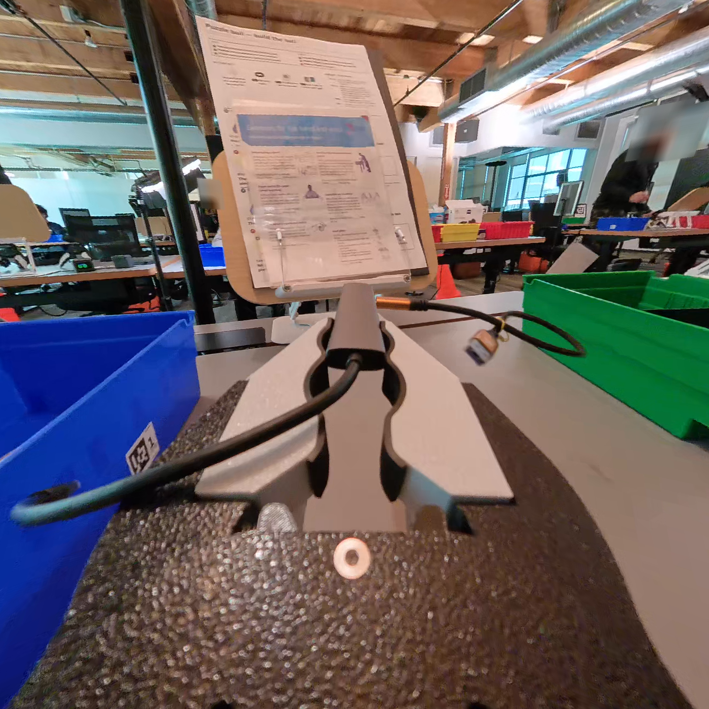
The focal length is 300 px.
**Range to the orange-collared plug at 395,302? [millimeters]**
182

**please estimate depth for the spot at 290,204
[millimeters]**
450

**Distance of the paper stand at 318,172 from the lens? [millimeters]**
467

**If I'm looking through this camera, how far away is the green bin at 613,345? [millimeters]**
319

**What's the z-distance of the spot at 101,33 from the camera? [millimeters]**
4082

**dist the paper stand at 318,172 to the spot at 47,48? [millimeters]**
7183

**From where the camera stands, is the spot at 52,83 or the spot at 280,295 closer?**
spot at 280,295

